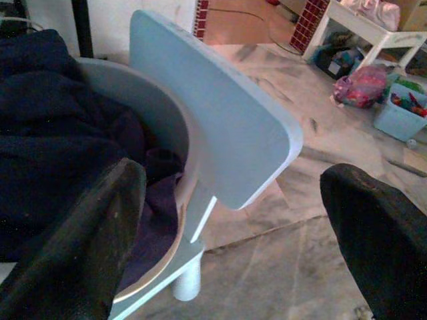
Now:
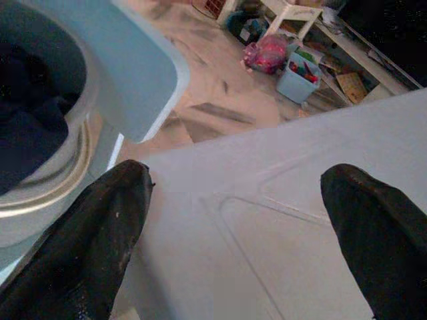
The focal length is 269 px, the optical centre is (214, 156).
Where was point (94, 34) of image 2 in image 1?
[195, 96]
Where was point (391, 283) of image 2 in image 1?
on the gripper
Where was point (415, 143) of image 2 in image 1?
out of view
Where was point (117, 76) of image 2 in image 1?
[216, 139]
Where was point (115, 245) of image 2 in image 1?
on the gripper
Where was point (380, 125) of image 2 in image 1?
out of view
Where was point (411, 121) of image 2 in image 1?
out of view
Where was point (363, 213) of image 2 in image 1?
on the gripper
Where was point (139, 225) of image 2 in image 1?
on the gripper
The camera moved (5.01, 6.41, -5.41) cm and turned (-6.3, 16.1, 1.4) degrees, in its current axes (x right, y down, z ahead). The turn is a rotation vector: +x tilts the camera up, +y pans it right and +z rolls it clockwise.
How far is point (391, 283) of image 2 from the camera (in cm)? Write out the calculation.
Match in image 1: it moves with the camera, so can't triangulate
Depth ≈ 6.7 cm
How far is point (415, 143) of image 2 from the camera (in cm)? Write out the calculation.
Match in image 1: out of view, so can't triangulate
Depth ≈ 27.9 cm
